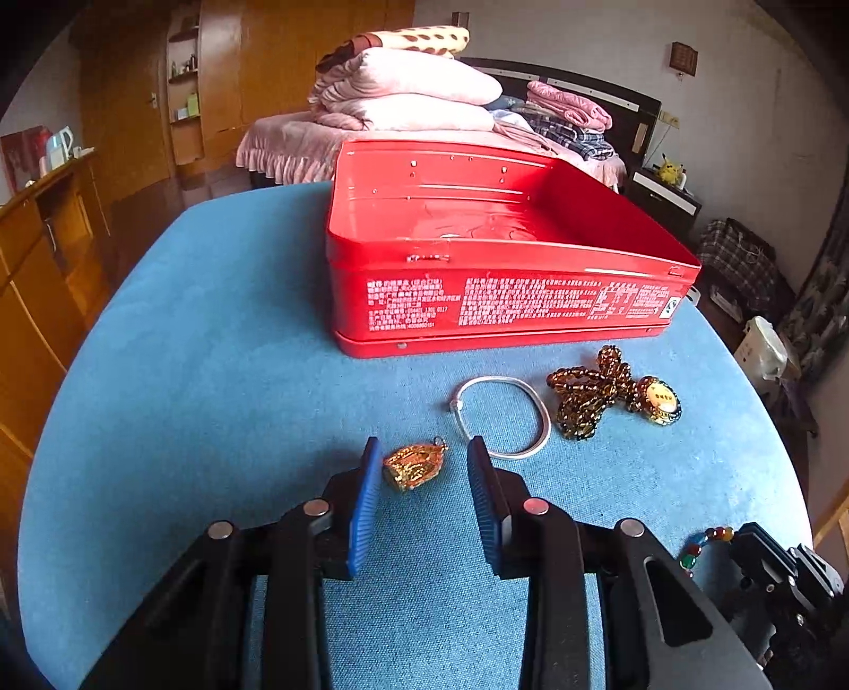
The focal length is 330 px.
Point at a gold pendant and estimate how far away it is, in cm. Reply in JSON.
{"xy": [414, 466], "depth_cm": 12.6}
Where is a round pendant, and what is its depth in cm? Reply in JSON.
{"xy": [599, 398], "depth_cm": 14.6}
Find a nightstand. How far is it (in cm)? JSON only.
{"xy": [663, 197], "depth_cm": 140.3}
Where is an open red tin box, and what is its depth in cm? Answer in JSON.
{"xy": [499, 266], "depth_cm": 13.7}
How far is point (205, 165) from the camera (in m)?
2.13
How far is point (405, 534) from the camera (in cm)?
11.2
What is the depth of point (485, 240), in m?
0.13
